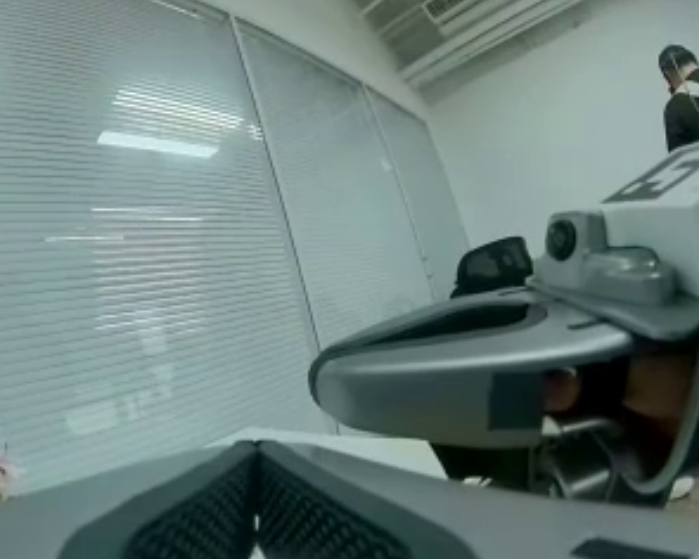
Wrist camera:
Input: In the actual world, the surface at 363,238 is how far from the surface at 475,48? [m] Reply in plain English.
Output: Between the surface at 363,238 and the surface at 475,48, the distance is 1.84 m.
Input: I need to know: is the surface at 41,427 nearer the camera than the surface at 366,290 is? Answer yes or no.
Output: yes
Input: Is the surface at 283,318 further back in the scene than the surface at 527,219? Answer yes or no.
Output: no
Input: For the log: distance between the surface at 41,427 and the surface at 366,290? [m] Reply in plain English.
Output: The direct distance between the surface at 41,427 and the surface at 366,290 works out to 1.14 m.
